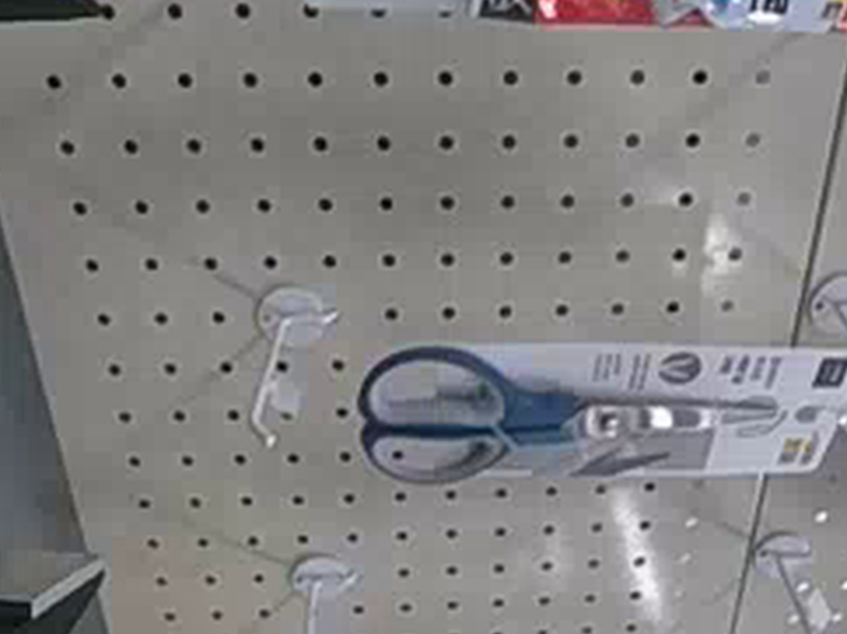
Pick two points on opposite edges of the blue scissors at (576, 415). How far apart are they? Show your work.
Actual size ≈ 14.5 cm
Opposite edges: (362, 415), (712, 415)
Apparent size = 712 - 362 = 350 px
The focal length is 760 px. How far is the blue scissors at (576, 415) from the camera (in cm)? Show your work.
Distance = focal length × actual size / apparent size = 760 × 14.5 / 350 = 31.5 cm
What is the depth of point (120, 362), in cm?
39.1
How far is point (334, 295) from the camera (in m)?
0.38
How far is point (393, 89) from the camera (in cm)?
34.1
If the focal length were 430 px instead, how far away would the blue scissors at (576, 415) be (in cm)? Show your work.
Distance = focal length × actual size / apparent size = 430 × 14.5 / 350 = 17.8 cm
